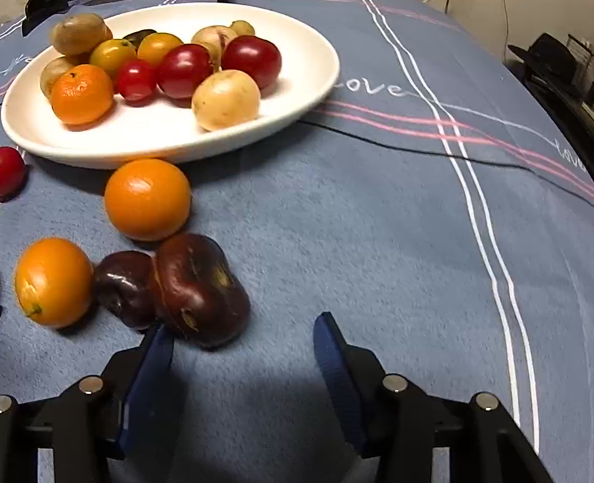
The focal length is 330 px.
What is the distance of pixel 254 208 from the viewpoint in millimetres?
160

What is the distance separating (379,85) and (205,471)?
0.283 metres

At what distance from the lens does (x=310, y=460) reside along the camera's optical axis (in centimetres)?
9.9

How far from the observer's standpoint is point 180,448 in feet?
0.308

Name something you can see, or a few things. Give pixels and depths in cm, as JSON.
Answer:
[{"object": "red tomato", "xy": [2, 170], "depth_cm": 12.8}, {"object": "large dark plum", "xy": [197, 289], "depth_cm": 9.9}, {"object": "white plate", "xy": [302, 48], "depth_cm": 24.0}, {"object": "blue cloth", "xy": [381, 219], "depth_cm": 16.8}, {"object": "smaller dark plum", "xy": [126, 286], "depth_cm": 10.5}]

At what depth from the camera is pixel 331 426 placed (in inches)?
4.25

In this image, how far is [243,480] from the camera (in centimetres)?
9.1

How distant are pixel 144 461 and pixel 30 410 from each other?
4.9 centimetres

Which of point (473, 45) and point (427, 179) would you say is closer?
point (427, 179)

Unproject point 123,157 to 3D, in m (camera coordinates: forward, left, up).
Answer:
(0.129, 0.077, 0.038)

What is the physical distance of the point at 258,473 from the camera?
94 mm

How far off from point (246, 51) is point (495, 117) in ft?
0.753

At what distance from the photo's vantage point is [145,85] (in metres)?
0.181

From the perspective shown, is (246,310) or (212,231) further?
(212,231)

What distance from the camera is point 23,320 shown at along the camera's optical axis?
0.343 feet

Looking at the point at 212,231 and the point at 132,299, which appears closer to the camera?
the point at 132,299

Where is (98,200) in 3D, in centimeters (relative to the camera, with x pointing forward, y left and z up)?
(14.9, 10.4, 2.2)

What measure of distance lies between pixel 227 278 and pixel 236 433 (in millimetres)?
57
